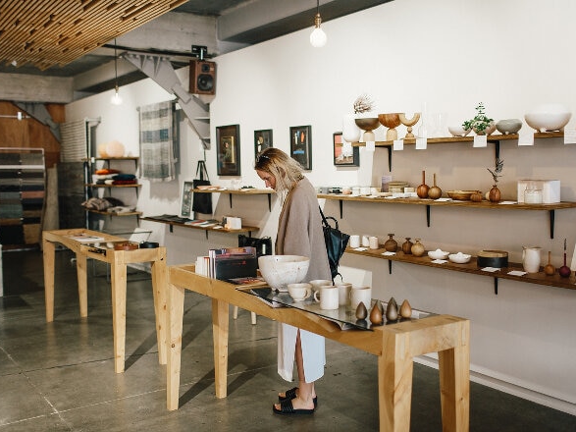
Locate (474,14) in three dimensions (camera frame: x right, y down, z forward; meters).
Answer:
(1.40, -1.51, 4.84)

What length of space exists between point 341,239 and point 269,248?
7.19 ft

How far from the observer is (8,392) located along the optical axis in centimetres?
479

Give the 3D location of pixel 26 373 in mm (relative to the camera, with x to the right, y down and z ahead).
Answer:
(-2092, 1262, 5220)

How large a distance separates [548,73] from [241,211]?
173 inches

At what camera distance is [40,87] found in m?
13.2

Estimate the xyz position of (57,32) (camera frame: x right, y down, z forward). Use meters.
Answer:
(-2.46, -1.96, 6.96)

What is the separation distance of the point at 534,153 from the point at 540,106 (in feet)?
1.44

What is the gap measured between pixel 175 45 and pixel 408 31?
365 centimetres

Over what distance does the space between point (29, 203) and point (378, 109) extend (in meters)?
10.00

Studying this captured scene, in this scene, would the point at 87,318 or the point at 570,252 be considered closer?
the point at 570,252

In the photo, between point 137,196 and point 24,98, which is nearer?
point 137,196

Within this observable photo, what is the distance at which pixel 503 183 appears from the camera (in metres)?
4.72

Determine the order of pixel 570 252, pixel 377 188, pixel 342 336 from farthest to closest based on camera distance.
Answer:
pixel 377 188
pixel 570 252
pixel 342 336

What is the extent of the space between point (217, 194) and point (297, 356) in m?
4.55

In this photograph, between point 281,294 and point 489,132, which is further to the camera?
point 489,132

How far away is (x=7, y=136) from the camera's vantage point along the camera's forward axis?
13387 millimetres

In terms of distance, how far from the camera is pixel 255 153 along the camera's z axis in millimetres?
7614

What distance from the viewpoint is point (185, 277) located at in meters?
4.25

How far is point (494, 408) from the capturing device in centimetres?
437

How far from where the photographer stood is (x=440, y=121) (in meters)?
5.06

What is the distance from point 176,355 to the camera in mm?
4392

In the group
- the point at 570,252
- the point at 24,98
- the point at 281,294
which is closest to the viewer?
the point at 281,294
